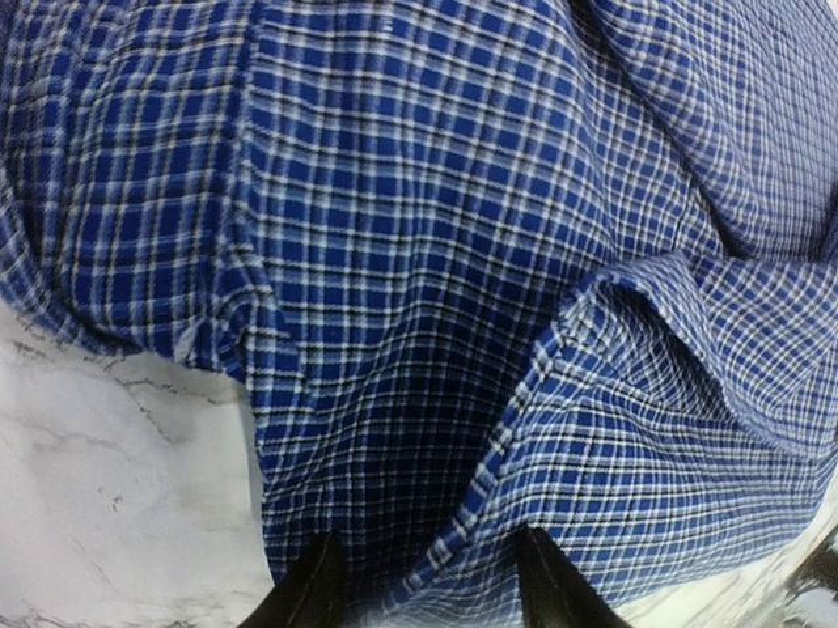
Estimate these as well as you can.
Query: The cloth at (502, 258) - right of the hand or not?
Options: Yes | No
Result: Yes
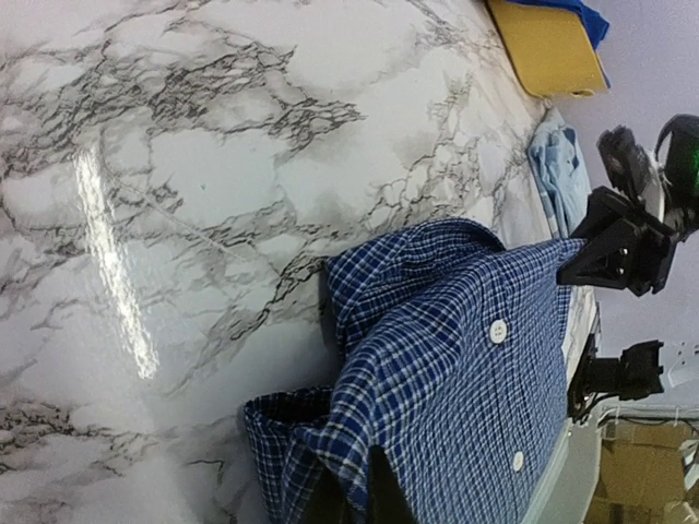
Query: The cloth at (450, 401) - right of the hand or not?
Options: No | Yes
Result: Yes
